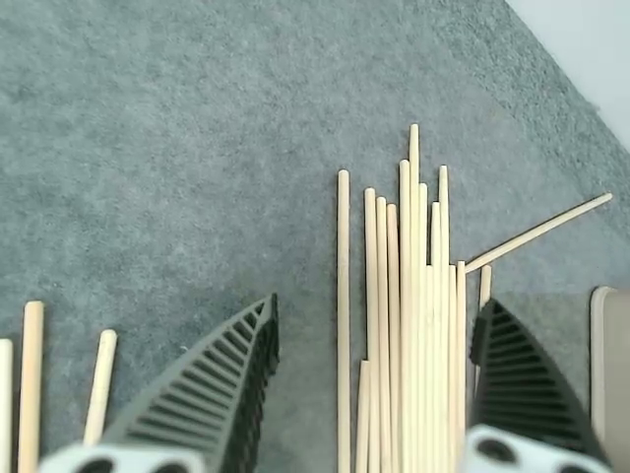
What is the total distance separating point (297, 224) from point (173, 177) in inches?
2.44

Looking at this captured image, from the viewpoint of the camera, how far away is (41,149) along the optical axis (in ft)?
0.546

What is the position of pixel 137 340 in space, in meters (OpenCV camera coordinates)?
(-0.069, 0.040, 0.173)

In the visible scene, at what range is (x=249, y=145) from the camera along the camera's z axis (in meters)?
0.211

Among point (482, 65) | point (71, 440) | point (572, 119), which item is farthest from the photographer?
point (572, 119)

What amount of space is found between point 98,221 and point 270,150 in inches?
3.31

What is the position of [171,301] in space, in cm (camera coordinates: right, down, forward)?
(-5.8, 2.6, 18.2)

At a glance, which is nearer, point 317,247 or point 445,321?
point 317,247

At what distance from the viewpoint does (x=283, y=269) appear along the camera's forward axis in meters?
0.210

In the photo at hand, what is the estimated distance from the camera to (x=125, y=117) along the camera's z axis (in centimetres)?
18.4

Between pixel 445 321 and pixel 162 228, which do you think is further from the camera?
pixel 445 321

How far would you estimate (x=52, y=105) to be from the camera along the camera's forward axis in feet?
0.560

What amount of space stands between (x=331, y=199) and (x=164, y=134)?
8.6 centimetres

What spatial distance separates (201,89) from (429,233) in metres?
0.147

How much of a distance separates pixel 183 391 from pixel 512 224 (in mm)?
273

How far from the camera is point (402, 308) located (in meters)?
0.238

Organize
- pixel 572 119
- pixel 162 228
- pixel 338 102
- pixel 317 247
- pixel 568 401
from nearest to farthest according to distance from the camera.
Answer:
pixel 568 401
pixel 162 228
pixel 317 247
pixel 338 102
pixel 572 119

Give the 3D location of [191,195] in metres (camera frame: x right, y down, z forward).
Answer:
(-0.053, -0.018, 0.193)

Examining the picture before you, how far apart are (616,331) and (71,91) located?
1.193ft

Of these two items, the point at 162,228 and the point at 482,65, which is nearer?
the point at 162,228

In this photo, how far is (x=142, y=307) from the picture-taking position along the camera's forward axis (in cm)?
17.6

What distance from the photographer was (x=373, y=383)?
0.222m

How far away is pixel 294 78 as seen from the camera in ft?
0.757
